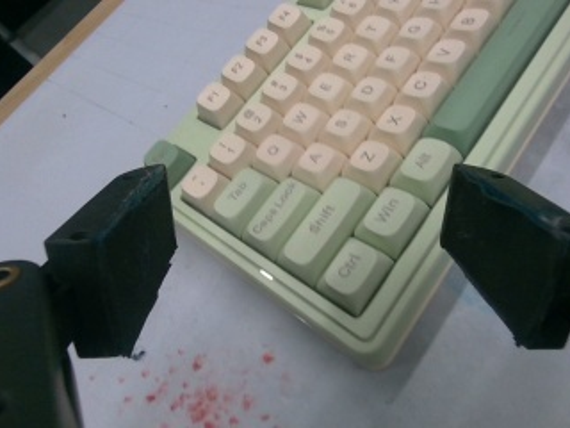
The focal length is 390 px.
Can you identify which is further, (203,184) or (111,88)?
(111,88)

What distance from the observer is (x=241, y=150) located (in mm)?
166

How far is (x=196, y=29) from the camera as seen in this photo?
0.298m

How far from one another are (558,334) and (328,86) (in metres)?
0.128

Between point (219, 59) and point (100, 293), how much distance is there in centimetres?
22.7

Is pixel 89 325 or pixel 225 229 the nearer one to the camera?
pixel 89 325

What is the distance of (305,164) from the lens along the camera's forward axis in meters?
0.153

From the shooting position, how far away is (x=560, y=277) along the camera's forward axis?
72mm

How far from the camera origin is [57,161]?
27.9 cm

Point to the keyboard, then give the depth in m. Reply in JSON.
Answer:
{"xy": [330, 150], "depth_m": 0.152}

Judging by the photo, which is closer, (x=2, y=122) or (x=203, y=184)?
(x=203, y=184)

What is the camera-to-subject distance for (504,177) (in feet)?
0.309

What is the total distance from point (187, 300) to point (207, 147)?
72 millimetres

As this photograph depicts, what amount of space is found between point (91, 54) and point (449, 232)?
35.5cm

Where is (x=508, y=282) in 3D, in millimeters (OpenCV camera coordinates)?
(49, 15, 83)

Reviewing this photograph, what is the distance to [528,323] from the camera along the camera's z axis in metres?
0.078

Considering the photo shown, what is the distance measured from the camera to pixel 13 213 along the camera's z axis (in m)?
0.268

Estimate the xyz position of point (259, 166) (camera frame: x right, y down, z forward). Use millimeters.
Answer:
(-11, -20, 164)
